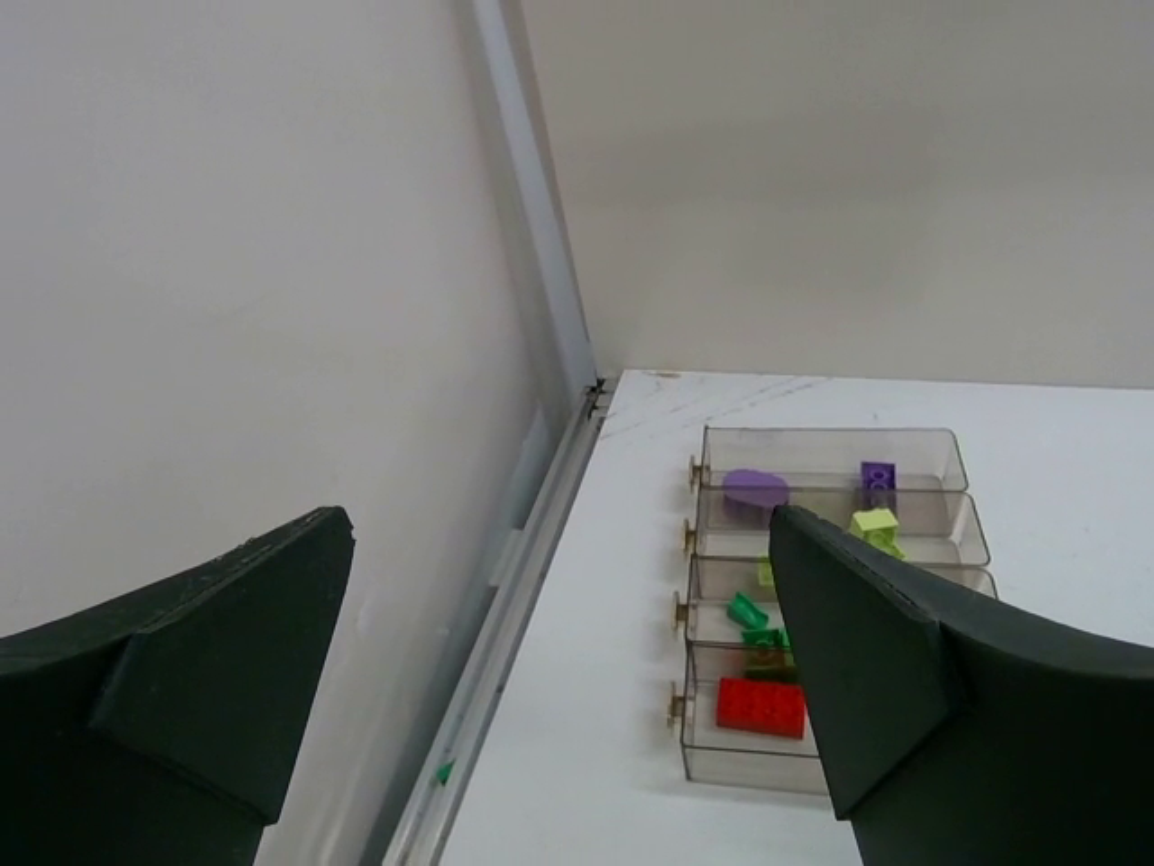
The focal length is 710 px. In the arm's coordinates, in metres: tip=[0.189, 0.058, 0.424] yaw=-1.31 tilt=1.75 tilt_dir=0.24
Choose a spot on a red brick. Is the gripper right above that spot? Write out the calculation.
Red brick: at (760, 706)
Going straight down, the gripper lands: below the picture
Gap right in the picture ≈ 0.075 m
Gap up in the picture ≈ 0.166 m
Picture right, in the arm's axes = (cos(yaw), sin(yaw)) = (cos(-1.31), sin(-1.31)) = (0.258, -0.966)
Picture up, in the arm's axes = (-sin(yaw), cos(yaw)) = (0.966, 0.258)
Move = gap right * picture right + gap up * picture up = 0.075 * (0.258, -0.966) + 0.166 * (0.966, 0.258) = (0.180, -0.030) m
New position = tip + move = (0.189, 0.058) + (0.180, -0.030) = (0.369, 0.028) m
Distance to move = sqrt(0.180^2 + (-0.030)^2) = 0.182 m
Lined up (within 0.02 m)? 0.182 >= 0.02, so no
